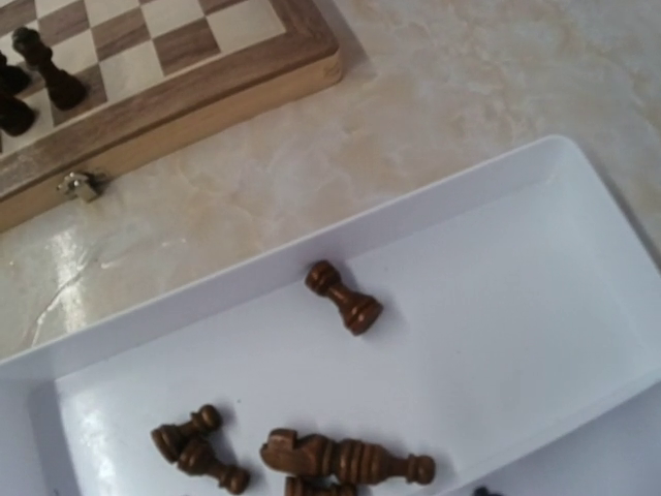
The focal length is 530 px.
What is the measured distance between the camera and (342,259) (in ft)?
0.74

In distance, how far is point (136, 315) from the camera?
195 millimetres

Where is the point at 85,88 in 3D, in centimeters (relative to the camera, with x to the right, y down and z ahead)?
(-12.3, -8.2, 25.0)

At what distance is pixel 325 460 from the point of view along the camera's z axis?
0.18m

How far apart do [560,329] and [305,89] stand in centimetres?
16.5

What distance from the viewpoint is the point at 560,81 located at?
25.6 cm

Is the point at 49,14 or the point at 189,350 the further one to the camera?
the point at 49,14

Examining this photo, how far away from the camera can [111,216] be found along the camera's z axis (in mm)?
248

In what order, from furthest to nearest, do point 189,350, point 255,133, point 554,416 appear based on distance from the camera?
1. point 255,133
2. point 189,350
3. point 554,416

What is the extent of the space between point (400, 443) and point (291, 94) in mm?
172

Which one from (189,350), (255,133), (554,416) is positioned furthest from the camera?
(255,133)

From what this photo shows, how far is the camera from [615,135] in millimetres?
241

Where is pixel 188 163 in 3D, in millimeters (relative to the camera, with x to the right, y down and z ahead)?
(-68, -42, 255)

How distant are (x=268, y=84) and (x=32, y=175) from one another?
12.2cm

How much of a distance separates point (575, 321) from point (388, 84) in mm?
147

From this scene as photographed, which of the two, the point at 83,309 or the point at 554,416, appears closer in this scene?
the point at 554,416

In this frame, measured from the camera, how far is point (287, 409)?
205 mm

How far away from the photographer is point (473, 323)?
0.21 meters

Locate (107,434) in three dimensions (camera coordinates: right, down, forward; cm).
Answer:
(-9.2, 7.9, 20.7)

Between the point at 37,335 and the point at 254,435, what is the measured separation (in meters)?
0.12

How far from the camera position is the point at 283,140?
0.838 ft

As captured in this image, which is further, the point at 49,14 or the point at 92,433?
the point at 49,14

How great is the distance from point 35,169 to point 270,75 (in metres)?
0.12
